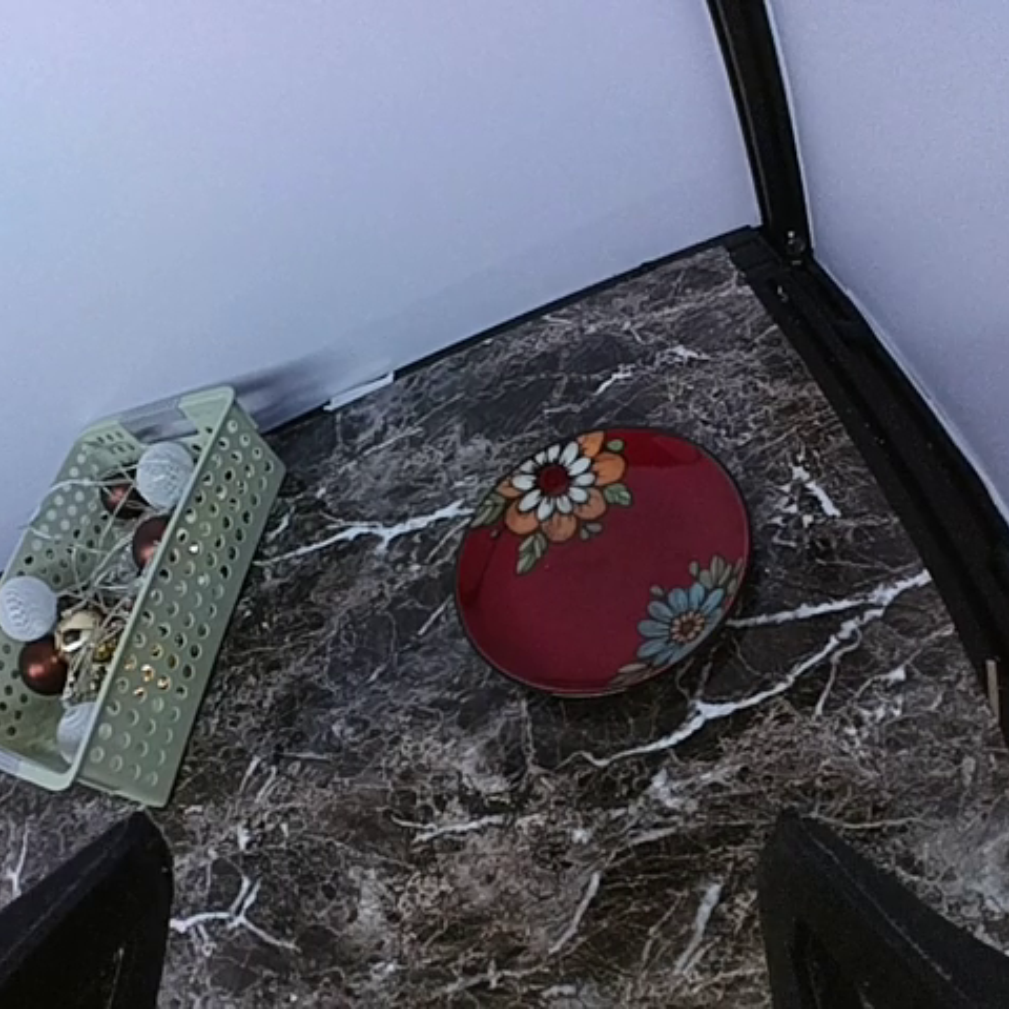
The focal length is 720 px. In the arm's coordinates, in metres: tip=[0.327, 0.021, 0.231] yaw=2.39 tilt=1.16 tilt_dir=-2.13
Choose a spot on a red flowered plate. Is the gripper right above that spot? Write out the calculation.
Red flowered plate: at (604, 558)
Where the gripper would land: (686, 939)
Error right in the picture ~ -0.015 m
Error up in the picture ~ 0.194 m
Picture right, in the arm's axes = (cos(yaw), sin(yaw)) = (cos(2.39), sin(2.39)) = (-0.731, 0.683)
Picture up, in the arm's axes = (-sin(yaw), cos(yaw)) = (-0.683, -0.731)
Move = error right * picture right + error up * picture up = -0.015 * (-0.731, 0.683) + 0.194 * (-0.683, -0.731) = (-0.122, -0.152) m
New position = tip + move = (0.327, 0.021) + (-0.122, -0.152) = (0.205, -0.131) m
Distance to move = sqrt((-0.122)**2 + (-0.152)**2) = 0.195 m
Lined up (within 0.02 m)? 0.195 >= 0.02, so no
